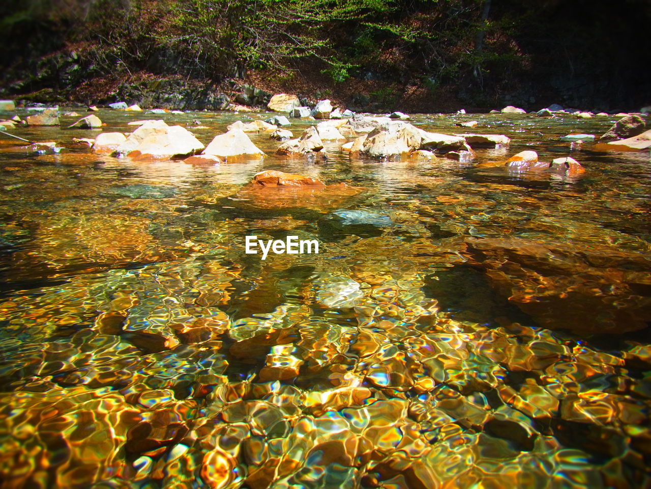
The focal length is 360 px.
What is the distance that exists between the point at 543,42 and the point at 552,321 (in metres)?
27.2

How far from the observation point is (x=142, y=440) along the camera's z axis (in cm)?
93

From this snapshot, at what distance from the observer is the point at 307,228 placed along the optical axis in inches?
100.0

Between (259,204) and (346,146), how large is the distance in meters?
4.39

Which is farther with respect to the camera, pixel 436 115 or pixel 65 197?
pixel 436 115

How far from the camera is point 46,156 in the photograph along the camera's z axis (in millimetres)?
5566

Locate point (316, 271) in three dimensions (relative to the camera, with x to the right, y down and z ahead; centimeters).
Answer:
(-5, 14, 188)

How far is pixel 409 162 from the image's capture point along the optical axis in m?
5.52

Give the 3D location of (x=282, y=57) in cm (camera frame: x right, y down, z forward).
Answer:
(-271, -1163, 2225)

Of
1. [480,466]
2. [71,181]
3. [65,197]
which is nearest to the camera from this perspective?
[480,466]

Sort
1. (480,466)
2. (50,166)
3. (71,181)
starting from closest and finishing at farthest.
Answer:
(480,466), (71,181), (50,166)

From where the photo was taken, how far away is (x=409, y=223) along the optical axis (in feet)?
8.74

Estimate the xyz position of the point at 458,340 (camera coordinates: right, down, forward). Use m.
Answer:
(0.49, 0.36, 1.33)

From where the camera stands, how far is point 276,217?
9.22ft

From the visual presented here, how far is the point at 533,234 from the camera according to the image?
2396 mm

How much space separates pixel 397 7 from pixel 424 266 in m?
25.8

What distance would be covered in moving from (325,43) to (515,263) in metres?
24.6

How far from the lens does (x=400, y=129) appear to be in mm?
6473

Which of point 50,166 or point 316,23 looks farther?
point 316,23

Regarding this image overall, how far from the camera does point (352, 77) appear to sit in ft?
76.1

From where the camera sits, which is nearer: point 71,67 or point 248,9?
point 71,67

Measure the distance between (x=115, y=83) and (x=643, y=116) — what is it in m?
24.4

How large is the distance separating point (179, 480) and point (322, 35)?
89.0 ft
